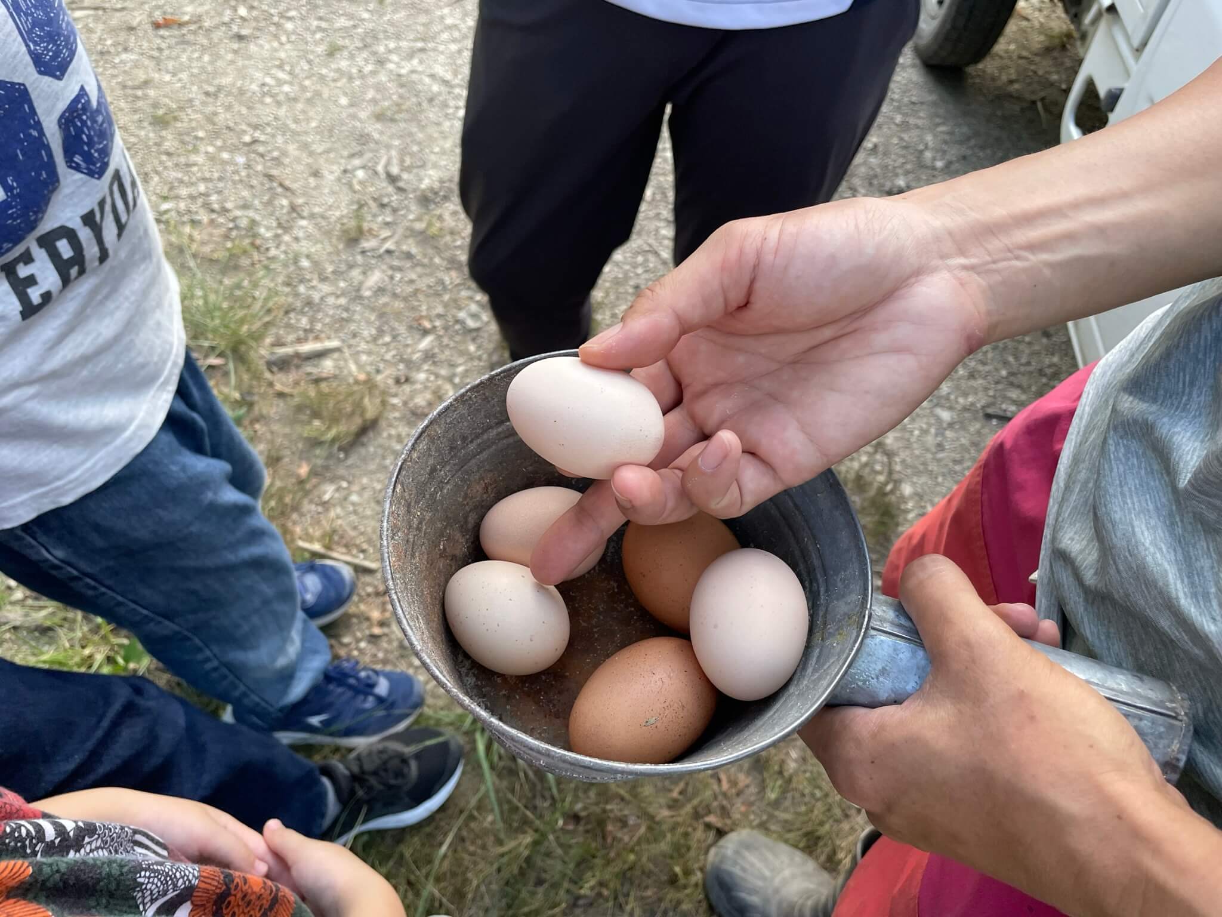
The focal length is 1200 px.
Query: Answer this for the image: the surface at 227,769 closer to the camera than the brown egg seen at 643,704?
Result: No
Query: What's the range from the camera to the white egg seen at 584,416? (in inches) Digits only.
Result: 16.5
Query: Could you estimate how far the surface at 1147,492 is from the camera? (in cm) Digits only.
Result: 38.4
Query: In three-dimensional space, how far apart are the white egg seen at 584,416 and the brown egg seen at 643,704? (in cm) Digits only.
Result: 10.7
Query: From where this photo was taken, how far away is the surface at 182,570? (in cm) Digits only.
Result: 49.6
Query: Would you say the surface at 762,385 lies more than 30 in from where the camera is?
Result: No
